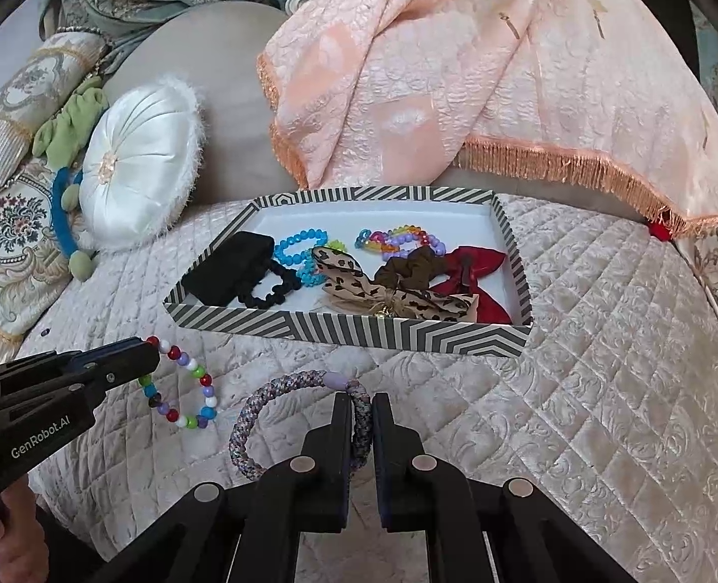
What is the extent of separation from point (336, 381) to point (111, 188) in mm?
624

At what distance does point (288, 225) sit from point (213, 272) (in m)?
0.143

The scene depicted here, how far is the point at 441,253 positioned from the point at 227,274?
0.216m

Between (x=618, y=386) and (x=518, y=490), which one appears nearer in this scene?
(x=518, y=490)

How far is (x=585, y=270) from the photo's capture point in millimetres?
270

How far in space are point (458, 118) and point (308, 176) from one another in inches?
10.33

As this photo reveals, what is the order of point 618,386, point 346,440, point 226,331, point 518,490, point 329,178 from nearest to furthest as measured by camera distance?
1. point 518,490
2. point 346,440
3. point 618,386
4. point 226,331
5. point 329,178

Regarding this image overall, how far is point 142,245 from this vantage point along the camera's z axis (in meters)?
0.487

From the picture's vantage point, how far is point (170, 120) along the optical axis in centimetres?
42.5

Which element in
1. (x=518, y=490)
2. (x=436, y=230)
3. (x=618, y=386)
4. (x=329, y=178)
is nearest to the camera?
(x=518, y=490)

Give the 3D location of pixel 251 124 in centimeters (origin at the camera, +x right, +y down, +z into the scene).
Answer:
(-19.7, -31.9, 49.9)

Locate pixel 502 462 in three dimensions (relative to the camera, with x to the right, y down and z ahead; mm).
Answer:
(88, 100, 151)

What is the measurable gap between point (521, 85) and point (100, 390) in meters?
0.513

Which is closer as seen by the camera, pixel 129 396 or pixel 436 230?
pixel 129 396

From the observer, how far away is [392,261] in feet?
0.901

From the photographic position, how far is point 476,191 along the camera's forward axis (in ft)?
1.143

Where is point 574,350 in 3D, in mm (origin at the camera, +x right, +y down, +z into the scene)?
(174, 42, 203)

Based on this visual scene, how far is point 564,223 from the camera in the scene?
13.47 inches

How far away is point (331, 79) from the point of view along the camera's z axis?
0.390 metres

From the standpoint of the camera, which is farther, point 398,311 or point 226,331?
point 226,331

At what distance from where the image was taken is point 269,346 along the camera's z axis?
0.820ft

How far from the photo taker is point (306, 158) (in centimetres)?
48.5

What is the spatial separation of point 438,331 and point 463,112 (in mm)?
320
